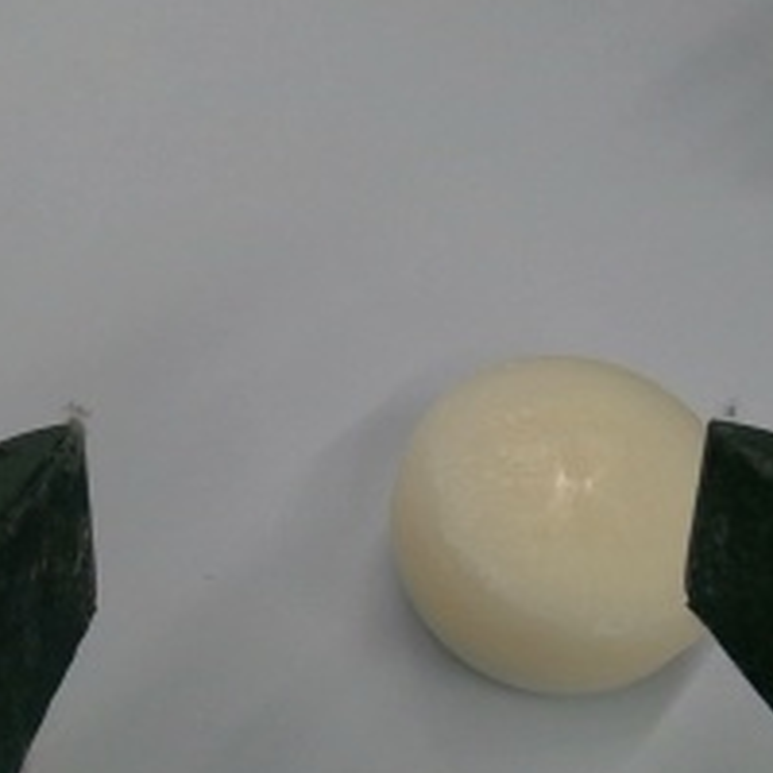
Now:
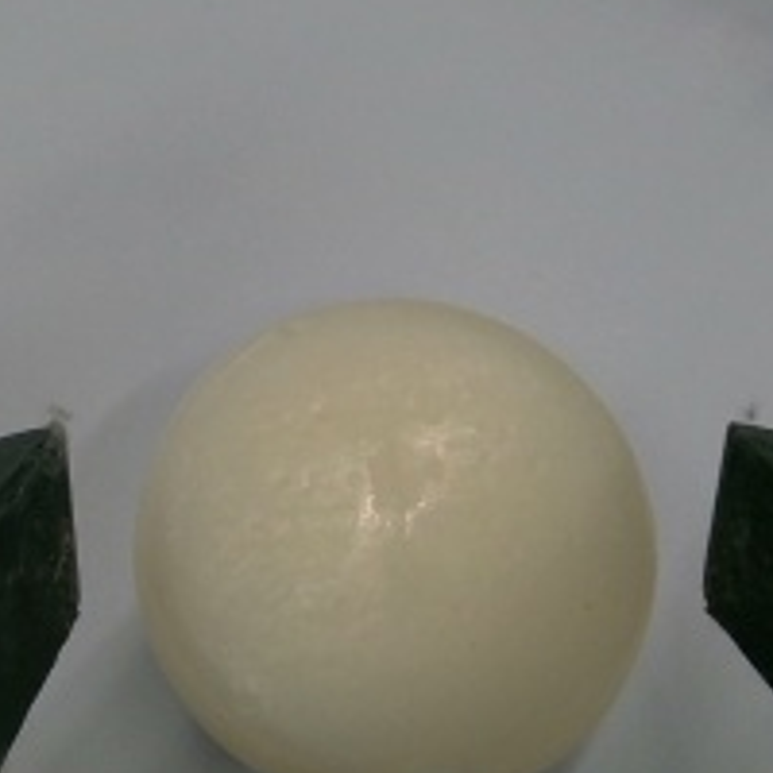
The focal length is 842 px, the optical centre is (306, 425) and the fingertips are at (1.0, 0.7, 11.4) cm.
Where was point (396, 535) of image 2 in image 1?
[580, 493]
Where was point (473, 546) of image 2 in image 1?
[630, 502]
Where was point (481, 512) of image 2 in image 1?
[634, 482]
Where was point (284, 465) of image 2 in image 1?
[506, 447]
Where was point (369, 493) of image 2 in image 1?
[560, 466]
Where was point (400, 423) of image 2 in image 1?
[578, 425]
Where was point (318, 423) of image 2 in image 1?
[526, 423]
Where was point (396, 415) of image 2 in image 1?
[575, 421]
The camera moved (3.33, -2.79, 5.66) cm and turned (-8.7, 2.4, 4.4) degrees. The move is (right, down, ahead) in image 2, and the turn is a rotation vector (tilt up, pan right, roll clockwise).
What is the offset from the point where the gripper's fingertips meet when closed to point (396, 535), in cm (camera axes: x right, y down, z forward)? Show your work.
In image 1: (580, 493)
Lens distortion: small
With the camera's turn undone = (580, 493) rotated by (8.7, -2.4, -4.4) degrees = (541, 345)
Parallax in y = 345 - 535 = -190 px
Pixels from centre = 345 - 425 = -80 px
Depth = (focal length × move down - pixels from centre × move ahead) / parallax = (842 × (-2.79) - (-80) × 5.66) / (-190) = (-2349.18 - (-452.8)) / (-190) = -1896.38 / (-190) = 10.0 cm
Right of the camera = (x - centre x) × depth / focal length = (396 - 306) × 10.0 / 842 = 1.1 cm
Down from the camera = (y - centre y) × depth / focal length = (535 - 425) × 10.0 / 842 = 1.3 cm
From the fingertips = (right, down, depth) - fingertips = (1.1, 1.3, 10.0) - (1.0, 0.7, 11.4) = (0.1, 0.6, -1.4) cm
Would the fingertips close on that exact spot? yes
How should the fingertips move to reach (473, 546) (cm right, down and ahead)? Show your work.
In image 1: (630, 502)
Lens distortion: small
With the camera's turn undone = (630, 502) rotated by (8.7, -2.4, -4.4) degrees = (590, 350)
Parallax in y = 350 - 546 = -196 px
Pixels from centre = 350 - 425 = -75 px
Depth = (focal length × move down - pixels from centre × move ahead) / parallax = (842 × (-2.79) - (-75) × 5.66) / (-196) = (-2349.18 - (-424.5)) / (-196) = -1924.68 / (-196) = 9.8 cm
Right of the camera = (x - centre x) × depth / focal length = (473 - 306) × 9.8 / 842 = 1.9 cm
Down from the camera = (y - centre y) × depth / focal length = (546 - 425) × 9.8 / 842 = 1.4 cm
From the fingertips = (right, down, depth) - fingertips = (1.9, 1.4, 9.8) - (1.0, 0.7, 11.4) = (0.9, 0.7, -1.6) cm
Would the fingertips close on that exact spot? yes
